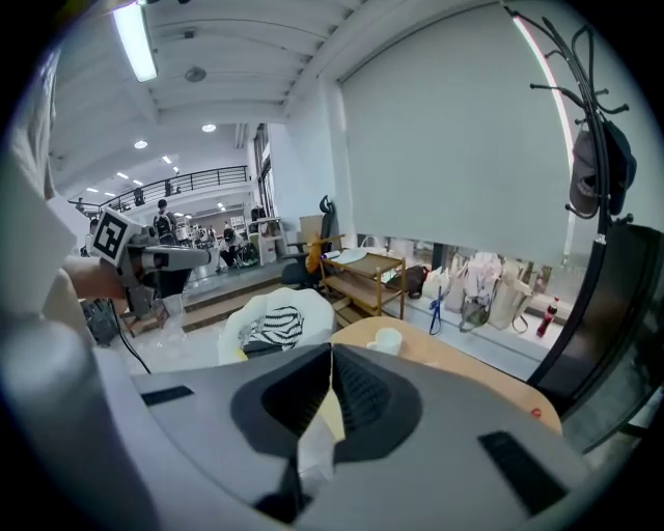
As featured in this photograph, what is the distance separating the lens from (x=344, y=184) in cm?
153.3

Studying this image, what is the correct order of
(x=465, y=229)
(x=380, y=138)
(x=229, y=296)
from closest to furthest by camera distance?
1. (x=465, y=229)
2. (x=380, y=138)
3. (x=229, y=296)

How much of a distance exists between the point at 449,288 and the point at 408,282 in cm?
29.6

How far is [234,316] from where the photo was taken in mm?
1130

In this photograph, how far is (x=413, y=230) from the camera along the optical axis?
3.777 ft

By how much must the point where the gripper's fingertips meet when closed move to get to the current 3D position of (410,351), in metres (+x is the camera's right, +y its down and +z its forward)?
(0.317, 0.297, 0.460)

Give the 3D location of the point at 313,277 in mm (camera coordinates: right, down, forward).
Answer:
(-210, 107, 1518)

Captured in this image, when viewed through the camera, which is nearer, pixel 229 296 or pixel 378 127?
pixel 378 127

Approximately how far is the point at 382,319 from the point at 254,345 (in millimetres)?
853

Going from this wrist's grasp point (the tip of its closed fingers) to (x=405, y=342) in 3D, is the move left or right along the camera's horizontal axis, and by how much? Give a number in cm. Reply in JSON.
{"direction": "right", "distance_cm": 31.4}

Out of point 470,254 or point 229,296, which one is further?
point 229,296

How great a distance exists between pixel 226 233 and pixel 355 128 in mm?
2663

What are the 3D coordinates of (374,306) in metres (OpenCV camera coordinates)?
(0.233, 0.241, 0.914)

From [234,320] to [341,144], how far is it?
194.9cm

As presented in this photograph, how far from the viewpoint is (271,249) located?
8.864 feet

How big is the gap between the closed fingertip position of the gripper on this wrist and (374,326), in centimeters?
71.7

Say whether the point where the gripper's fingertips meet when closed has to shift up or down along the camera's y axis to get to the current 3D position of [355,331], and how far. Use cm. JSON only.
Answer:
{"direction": "down", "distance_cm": 26.4}

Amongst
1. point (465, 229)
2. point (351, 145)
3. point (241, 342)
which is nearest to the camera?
point (465, 229)

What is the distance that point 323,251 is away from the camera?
4.820 feet

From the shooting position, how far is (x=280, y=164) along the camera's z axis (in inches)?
100.64

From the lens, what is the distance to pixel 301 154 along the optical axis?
1.85m

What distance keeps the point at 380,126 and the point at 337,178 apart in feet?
2.10

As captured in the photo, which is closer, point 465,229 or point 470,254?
point 465,229

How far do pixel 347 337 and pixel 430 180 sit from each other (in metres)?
1.13

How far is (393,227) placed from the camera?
129.9 cm

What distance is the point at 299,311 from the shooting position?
1.11 metres

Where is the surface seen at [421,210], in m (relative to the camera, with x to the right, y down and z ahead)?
(0.642, -0.421, 1.042)
